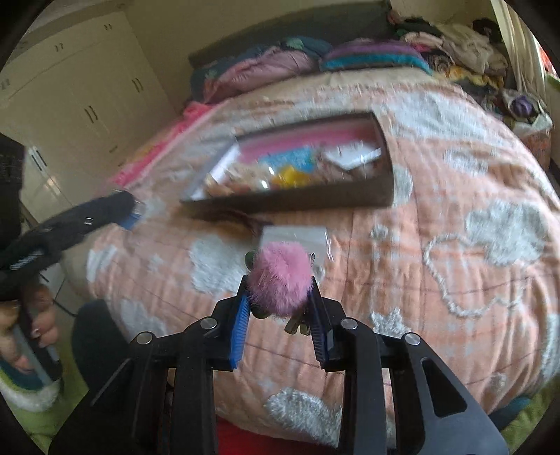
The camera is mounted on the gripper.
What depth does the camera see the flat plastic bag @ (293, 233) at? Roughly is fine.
about 22 cm
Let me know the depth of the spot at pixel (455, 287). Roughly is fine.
about 14 cm
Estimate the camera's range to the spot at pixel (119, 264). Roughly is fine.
about 34 cm
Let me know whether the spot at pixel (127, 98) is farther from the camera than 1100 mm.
yes
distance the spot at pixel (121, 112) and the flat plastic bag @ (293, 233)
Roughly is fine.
about 279 cm
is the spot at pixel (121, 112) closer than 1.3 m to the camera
no
